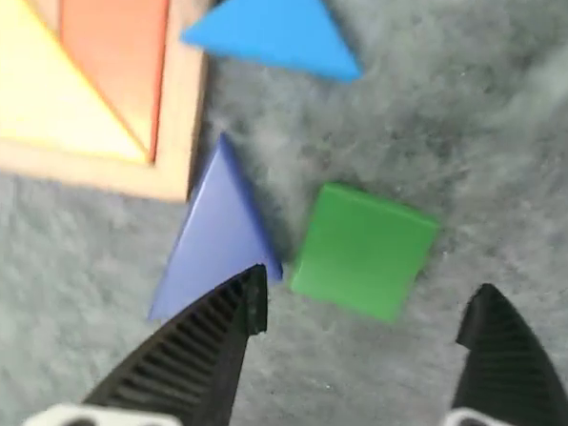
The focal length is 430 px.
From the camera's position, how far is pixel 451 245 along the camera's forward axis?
0.137 m

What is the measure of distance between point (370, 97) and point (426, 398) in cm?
11.2

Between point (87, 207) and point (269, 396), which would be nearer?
point (87, 207)

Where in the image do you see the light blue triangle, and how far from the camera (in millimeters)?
[273, 27], 112 millimeters

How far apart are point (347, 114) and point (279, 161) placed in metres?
0.025

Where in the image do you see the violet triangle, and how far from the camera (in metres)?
(215, 235), 0.131 metres

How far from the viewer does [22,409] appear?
170mm

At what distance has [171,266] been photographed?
13.6 centimetres

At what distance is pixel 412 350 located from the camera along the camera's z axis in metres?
0.152

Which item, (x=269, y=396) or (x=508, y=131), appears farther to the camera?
(x=269, y=396)

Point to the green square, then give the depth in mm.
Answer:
(362, 252), 130 mm

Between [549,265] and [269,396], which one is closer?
[549,265]

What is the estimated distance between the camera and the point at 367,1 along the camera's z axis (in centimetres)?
11.6

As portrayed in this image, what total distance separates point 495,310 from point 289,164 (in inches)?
2.72

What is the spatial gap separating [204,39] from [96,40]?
2.8 centimetres

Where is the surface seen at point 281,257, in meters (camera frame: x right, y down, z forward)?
(-0.001, 0.015, 0.143)

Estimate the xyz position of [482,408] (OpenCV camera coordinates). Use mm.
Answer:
(37, 36, 78)

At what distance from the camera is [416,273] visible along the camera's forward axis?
131 mm

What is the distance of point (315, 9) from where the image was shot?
0.110 meters

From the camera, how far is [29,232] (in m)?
0.144
